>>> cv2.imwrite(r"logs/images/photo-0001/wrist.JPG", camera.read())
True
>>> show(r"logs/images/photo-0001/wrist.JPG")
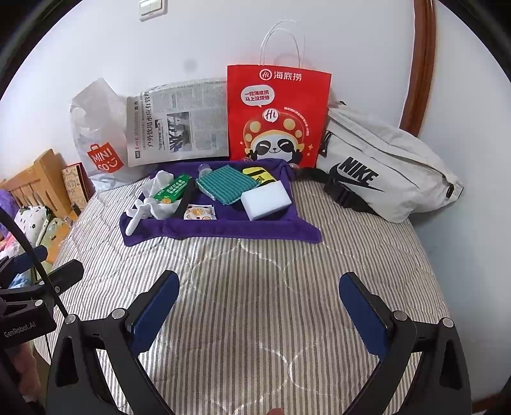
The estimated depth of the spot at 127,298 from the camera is 25.7 centimeters.
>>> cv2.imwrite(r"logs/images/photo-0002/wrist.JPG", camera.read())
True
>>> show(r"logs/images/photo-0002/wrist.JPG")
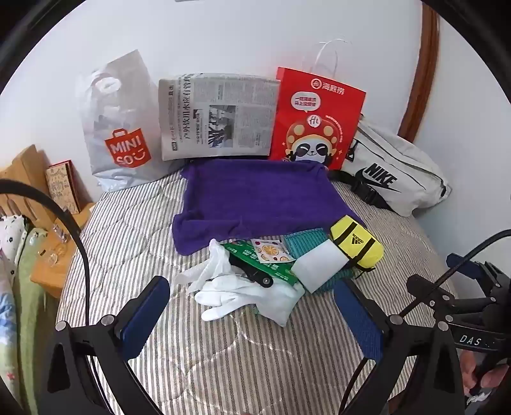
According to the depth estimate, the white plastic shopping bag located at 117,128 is 27.3 centimeters from the camera.
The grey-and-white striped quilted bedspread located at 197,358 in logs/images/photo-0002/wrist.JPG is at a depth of 20.1 centimeters.
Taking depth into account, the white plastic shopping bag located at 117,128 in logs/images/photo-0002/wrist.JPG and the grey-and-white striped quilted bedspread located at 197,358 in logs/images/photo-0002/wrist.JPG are 40.4 centimeters apart.
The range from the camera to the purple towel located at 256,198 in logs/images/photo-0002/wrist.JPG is 42.1 centimeters.
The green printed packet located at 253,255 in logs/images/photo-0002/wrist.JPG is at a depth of 29.7 centimeters.
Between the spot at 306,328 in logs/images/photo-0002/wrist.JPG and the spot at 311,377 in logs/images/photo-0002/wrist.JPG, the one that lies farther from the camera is the spot at 306,328 in logs/images/photo-0002/wrist.JPG.
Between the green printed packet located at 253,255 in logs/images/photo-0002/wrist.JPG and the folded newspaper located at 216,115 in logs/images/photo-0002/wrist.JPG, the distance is 31.8 centimeters.
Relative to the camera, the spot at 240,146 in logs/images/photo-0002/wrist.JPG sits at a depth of 45.2 centimeters.
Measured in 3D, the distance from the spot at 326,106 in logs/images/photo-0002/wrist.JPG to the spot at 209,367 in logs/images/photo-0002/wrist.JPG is 56.5 centimeters.
